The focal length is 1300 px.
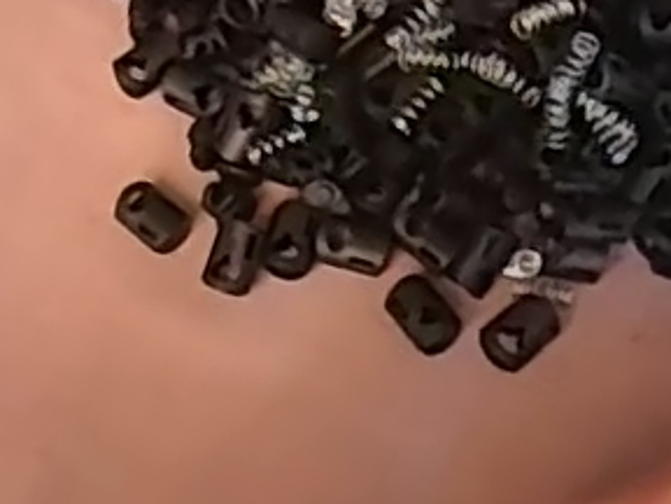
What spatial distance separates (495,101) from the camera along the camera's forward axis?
32.8 cm

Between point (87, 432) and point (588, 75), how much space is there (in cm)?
15.5

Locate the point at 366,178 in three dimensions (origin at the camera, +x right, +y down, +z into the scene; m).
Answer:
(0.008, -0.020, 0.348)

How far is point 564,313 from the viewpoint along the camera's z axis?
34.0 cm

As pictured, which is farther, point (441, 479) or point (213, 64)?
point (213, 64)

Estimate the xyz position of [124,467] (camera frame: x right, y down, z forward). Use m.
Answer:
(-0.053, 0.054, 0.328)

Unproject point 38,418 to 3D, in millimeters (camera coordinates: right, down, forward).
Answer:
(-77, 43, 338)

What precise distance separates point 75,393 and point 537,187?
0.132 metres

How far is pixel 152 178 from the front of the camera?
365 millimetres

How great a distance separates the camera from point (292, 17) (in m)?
0.344

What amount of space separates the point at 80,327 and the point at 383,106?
0.328 ft

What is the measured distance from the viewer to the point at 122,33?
381 millimetres

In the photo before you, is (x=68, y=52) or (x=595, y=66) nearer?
(x=595, y=66)

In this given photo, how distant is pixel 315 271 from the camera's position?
0.350 metres

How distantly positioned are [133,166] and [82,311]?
0.044 m

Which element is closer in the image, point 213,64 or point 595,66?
point 595,66

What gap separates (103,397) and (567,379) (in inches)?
4.71

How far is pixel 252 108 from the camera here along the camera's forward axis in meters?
0.353

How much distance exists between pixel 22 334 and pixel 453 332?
0.379ft

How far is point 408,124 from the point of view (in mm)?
337

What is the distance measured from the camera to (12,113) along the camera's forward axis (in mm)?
373
